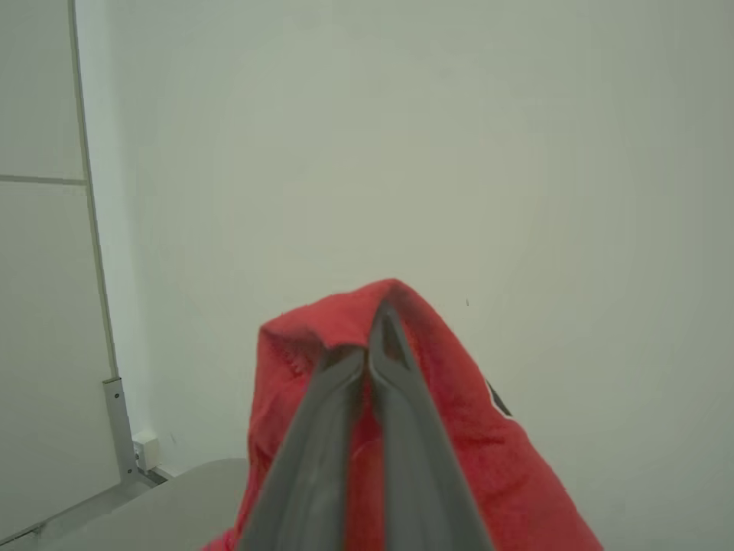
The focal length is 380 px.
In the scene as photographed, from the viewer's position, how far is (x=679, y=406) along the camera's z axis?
36.9 centimetres

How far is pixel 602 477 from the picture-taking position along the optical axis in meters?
0.41

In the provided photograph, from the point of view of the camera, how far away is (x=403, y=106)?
48.7 centimetres

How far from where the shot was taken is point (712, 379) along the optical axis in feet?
1.17

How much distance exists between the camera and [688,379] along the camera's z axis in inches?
14.46

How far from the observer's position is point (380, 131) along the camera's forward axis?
0.51 m

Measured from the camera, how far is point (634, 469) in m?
0.39

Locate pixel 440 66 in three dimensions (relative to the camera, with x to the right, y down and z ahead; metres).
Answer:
(0.089, -0.252, 0.468)

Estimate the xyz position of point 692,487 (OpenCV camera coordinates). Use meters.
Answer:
(0.355, 0.229, 0.364)

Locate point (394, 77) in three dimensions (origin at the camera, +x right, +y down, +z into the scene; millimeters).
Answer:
(34, -249, 489)

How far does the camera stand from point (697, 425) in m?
0.36

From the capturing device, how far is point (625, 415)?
0.40 meters
